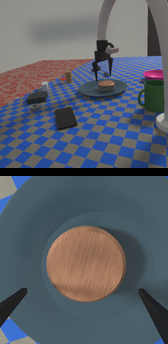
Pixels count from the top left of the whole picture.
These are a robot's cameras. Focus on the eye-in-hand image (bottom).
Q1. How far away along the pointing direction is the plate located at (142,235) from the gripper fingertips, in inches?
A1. About 2.2 in.

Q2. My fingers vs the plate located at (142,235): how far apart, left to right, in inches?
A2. 2.8 in to the right.

